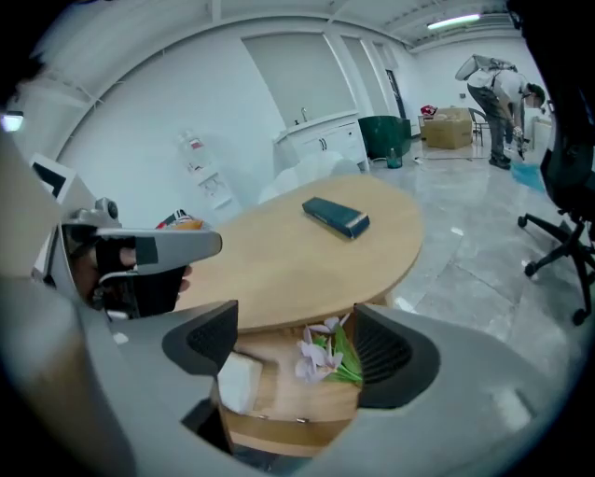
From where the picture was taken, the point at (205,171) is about 1.13 meters away.
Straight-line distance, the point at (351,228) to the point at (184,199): 1.90 meters.
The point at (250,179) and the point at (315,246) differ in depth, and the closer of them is the point at (315,246).
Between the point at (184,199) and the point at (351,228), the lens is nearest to the point at (351,228).
